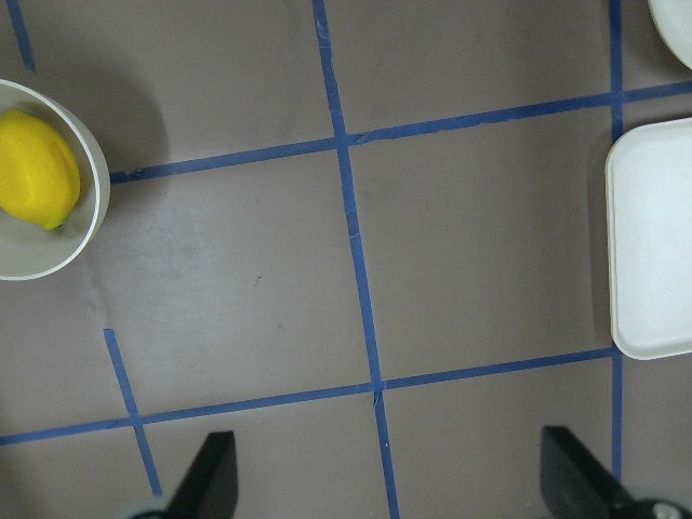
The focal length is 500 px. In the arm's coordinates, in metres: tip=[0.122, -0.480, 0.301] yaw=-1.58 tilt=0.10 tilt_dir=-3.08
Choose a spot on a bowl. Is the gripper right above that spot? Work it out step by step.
Bowl: at (35, 251)
Where the gripper would land: (359, 251)
Offset right in the image ~ -0.273 m
Offset up in the image ~ 0.013 m
Image right, in the arm's axes = (cos(yaw), sin(yaw)) = (cos(-1.58), sin(-1.58)) = (-0.009, -1.000)
Image up, in the arm's axes = (-sin(yaw), cos(yaw)) = (1.000, -0.009)
Move = offset right * image right + offset up * image up = -0.273 * (-0.009, -1.000) + 0.013 * (1.000, -0.009) = (0.015, 0.273) m
Target = tip + move = (0.122, -0.480) + (0.015, 0.273) = (0.137, -0.207) m
Length of the move = sqrt(0.015**2 + 0.273**2) = 0.273 m
Lined up (within 0.02 m)? 0.273 >= 0.02, so no
